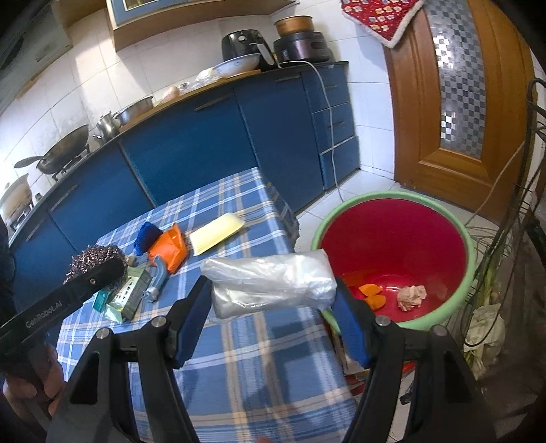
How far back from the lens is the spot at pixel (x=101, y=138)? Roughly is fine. ~30 inches.
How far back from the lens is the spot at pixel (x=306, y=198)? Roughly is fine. ~47 inches.
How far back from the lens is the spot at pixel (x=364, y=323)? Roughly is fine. ~3 inches.
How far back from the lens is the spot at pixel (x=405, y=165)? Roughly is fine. ~40 inches.
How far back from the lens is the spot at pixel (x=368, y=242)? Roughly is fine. ~15 inches.
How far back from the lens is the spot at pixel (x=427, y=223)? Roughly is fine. ~11 inches.
